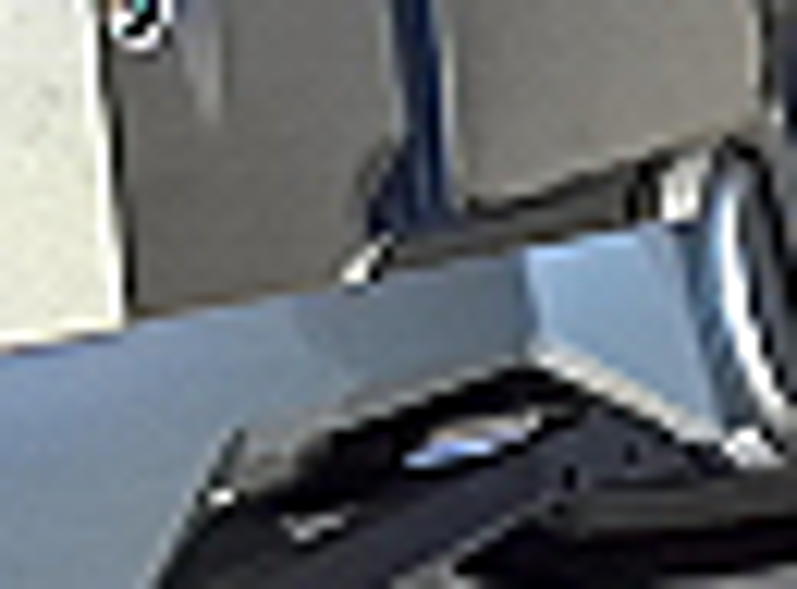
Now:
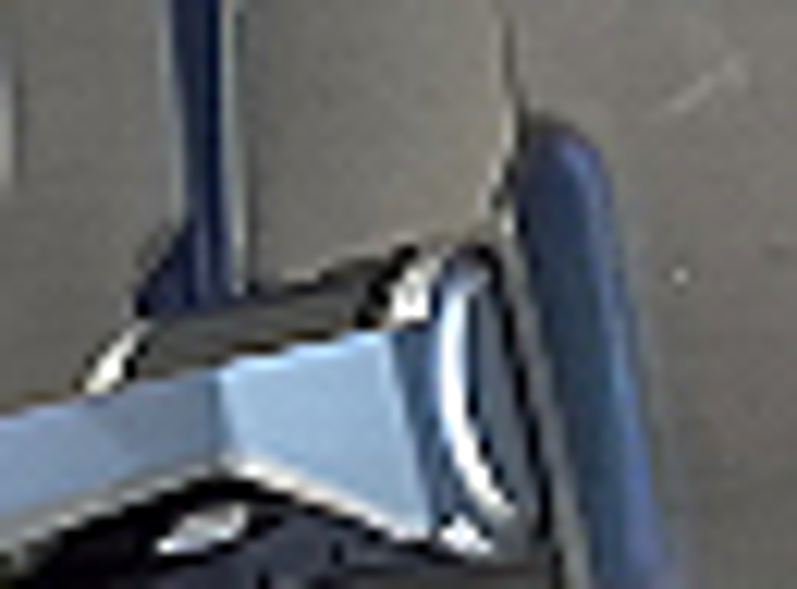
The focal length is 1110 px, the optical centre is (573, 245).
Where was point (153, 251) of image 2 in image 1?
[373, 171]
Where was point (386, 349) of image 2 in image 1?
[667, 242]
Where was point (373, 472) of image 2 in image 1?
[663, 370]
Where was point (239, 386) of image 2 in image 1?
[540, 271]
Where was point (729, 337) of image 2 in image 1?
out of view
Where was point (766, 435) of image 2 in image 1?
out of view
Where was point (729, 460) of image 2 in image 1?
out of view
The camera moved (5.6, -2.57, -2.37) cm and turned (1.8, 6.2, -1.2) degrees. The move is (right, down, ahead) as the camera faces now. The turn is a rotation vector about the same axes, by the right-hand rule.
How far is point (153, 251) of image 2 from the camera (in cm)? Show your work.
Same point in image 1: (373, 171)
Lens distortion: small
Without the rotation = (373, 171) rotated by (-1.8, -6.2, 1.2) degrees = (248, 199)
Shift in x = 248 - 153 = 95 px
Pixels from centre = 248 - 573 = -325 px
Depth = (focal length * move right - pixels from centre * move ahead) / shift = (1110 * 5.6 - (-325) * (-2.37)) / 95 = (6216 - 770.25) / 95 = 5445.75 / 95 = 57.3 cm
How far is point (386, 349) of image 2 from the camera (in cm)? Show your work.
Same point in image 1: (667, 242)
Lens distortion: small
Without the rotation = (667, 242) rotated by (-1.8, -6.2, 1.2) degrees = (546, 278)
Shift in x = 546 - 386 = 160 px
Pixels from centre = 546 - 573 = -27 px
Depth = (focal length * move right - pixels from centre * move ahead) / shift = (1110 * 5.6 - (-27) * (-2.37)) / 160 = (6216 - 63.99) / 160 = 6152.01 / 160 = 38.5 cm
